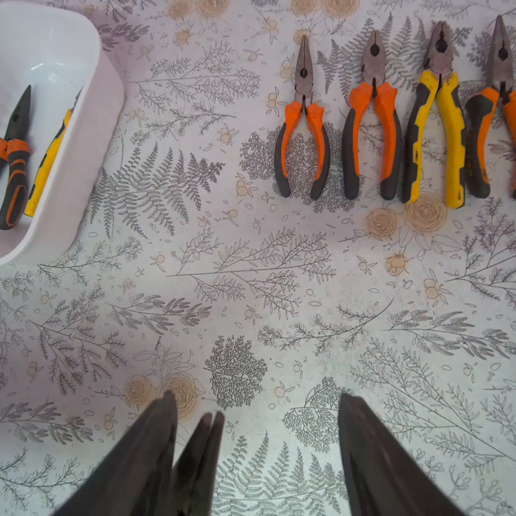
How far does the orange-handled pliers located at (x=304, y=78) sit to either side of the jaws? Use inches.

right 2.0 in

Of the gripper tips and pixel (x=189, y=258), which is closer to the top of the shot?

pixel (x=189, y=258)

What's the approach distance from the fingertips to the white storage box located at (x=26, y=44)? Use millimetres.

316 mm

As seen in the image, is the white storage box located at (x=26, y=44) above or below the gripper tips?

above

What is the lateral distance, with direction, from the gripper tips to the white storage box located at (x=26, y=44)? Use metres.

left 0.253 m

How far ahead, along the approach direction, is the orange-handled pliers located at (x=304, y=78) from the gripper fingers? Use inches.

11.0 in

